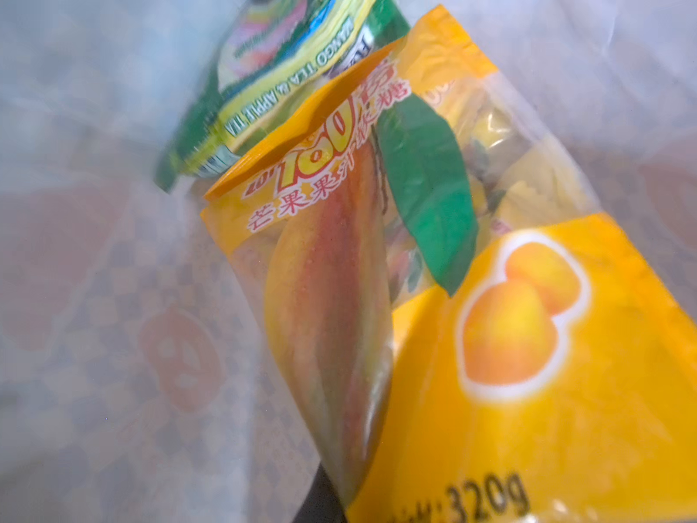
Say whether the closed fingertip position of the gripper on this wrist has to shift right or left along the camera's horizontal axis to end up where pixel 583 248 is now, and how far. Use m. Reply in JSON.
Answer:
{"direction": "right", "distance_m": 0.041}

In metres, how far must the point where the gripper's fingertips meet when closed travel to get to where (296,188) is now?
0.08

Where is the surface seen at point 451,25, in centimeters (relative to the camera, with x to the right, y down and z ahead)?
(3.4, -7.3, 9.2)

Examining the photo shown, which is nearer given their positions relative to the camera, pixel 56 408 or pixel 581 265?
pixel 581 265

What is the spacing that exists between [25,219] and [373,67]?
0.441 feet

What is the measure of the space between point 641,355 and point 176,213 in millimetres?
193

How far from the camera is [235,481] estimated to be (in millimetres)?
157

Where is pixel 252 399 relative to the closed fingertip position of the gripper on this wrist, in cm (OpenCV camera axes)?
(-6.8, 3.7, 10.1)

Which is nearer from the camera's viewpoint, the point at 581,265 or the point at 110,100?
the point at 581,265

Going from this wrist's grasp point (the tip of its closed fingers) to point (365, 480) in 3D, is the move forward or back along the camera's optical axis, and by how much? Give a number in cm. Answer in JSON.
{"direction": "back", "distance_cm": 4.3}

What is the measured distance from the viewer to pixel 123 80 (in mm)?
110

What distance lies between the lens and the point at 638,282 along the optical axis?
52 mm

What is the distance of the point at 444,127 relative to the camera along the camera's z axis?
0.258 feet

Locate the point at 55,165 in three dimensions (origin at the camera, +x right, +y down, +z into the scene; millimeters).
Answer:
(-105, -33, 112)

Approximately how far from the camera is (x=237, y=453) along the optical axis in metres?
0.17

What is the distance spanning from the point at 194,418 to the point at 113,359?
0.155 ft

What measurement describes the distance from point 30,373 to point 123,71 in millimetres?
104

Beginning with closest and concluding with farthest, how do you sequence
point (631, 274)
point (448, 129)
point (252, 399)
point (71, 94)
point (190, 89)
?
point (631, 274)
point (448, 129)
point (71, 94)
point (190, 89)
point (252, 399)

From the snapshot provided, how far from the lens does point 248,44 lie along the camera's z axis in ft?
0.39

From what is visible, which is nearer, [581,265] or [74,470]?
[581,265]

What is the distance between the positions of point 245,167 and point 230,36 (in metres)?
0.05

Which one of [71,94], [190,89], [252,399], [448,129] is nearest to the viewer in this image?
[448,129]

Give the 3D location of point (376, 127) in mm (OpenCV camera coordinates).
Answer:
(9, -40, 90)

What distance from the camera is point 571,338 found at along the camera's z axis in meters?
0.05

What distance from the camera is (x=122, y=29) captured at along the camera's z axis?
0.10 meters

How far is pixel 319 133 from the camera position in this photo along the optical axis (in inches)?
4.44

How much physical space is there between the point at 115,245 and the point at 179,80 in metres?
0.08
